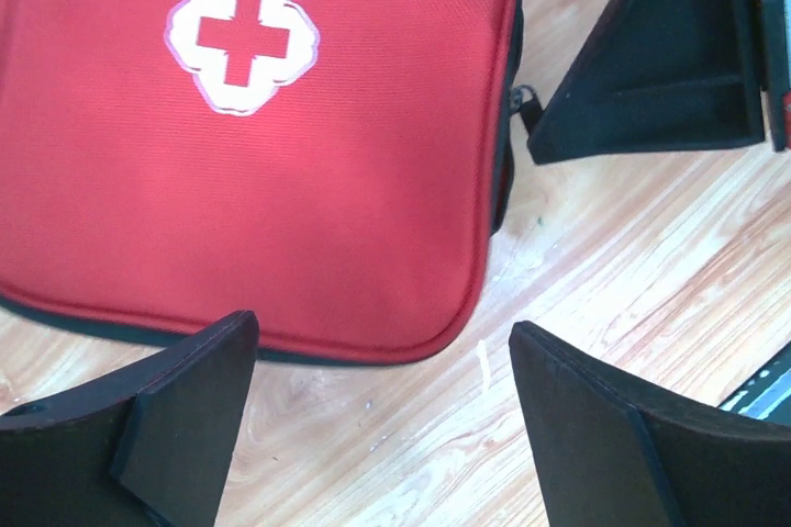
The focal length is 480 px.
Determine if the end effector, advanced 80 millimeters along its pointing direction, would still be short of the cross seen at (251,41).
yes

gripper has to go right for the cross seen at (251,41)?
no

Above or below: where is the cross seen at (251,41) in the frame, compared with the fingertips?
above

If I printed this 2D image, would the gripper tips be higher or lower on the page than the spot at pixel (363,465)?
higher

